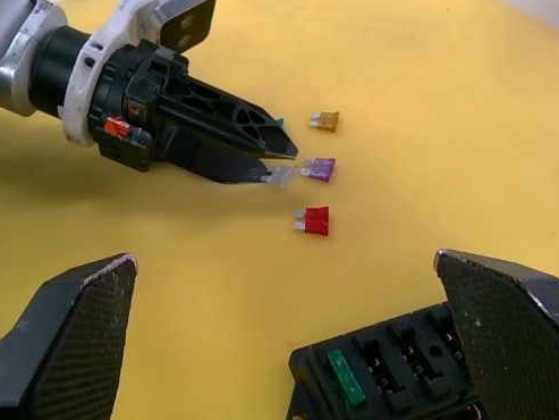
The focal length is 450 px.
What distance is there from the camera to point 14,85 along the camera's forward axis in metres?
0.213

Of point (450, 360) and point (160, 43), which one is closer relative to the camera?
point (450, 360)

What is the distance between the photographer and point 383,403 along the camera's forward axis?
0.506 feet

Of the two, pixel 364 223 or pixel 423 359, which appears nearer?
pixel 423 359

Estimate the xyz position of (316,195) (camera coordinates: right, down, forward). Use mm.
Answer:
(22, -8, 268)

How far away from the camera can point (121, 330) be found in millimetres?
90

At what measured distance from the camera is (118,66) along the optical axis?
0.217 metres

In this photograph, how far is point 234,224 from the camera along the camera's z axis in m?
0.247

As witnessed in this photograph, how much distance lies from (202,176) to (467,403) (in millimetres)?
186

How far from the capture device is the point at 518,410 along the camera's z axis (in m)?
0.076

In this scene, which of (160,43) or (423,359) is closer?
(423,359)

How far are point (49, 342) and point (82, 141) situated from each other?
18.9 cm

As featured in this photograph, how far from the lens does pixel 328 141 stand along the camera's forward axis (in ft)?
1.000

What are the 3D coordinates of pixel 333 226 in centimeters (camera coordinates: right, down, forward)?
(3.0, 0.9, 25.2)

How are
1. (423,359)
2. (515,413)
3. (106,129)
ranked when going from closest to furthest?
(515,413), (423,359), (106,129)

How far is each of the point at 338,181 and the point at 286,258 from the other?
0.069 metres

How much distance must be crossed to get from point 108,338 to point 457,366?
133 millimetres

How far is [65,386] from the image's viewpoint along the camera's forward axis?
2.40 inches

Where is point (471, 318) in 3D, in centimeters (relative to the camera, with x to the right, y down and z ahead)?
(3.9, 2.2, 9.3)

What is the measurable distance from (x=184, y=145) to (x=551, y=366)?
23.6 centimetres

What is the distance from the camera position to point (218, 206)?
0.256 m

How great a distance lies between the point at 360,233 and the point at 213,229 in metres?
0.081

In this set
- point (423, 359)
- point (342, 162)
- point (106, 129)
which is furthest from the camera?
point (342, 162)
